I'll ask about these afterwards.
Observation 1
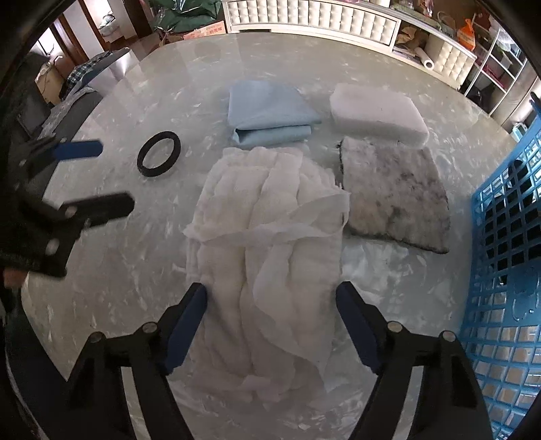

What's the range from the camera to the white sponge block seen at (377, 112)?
~0.115 m

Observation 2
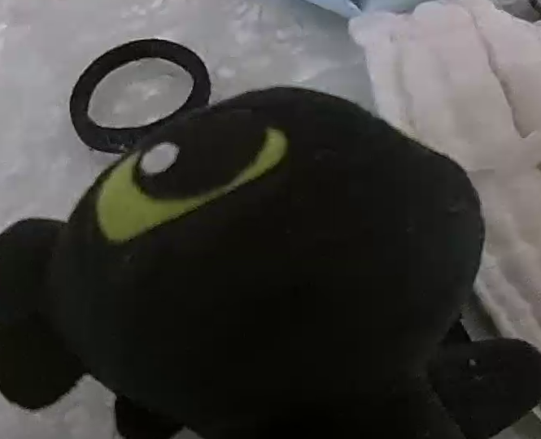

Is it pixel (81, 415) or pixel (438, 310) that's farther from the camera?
pixel (81, 415)

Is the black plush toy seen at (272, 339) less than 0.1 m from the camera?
yes

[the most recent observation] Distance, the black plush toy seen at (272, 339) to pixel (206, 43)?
~0.131 m

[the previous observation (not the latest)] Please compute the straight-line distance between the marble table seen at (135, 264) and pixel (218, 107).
~0.134 m

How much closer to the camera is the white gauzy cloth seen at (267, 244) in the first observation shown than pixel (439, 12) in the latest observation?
0.055 m

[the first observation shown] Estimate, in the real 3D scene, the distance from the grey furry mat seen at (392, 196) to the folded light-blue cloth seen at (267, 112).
~0.101 m

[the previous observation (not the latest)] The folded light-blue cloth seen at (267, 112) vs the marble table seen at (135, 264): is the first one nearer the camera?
no

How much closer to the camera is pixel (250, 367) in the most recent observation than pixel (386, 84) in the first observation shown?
0.087 m

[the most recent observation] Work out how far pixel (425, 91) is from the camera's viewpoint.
~0.133 m

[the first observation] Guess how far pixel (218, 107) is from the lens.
~0.145 m

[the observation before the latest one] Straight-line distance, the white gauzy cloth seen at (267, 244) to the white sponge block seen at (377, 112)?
~0.119 m

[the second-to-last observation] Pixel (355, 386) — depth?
~0.081 m

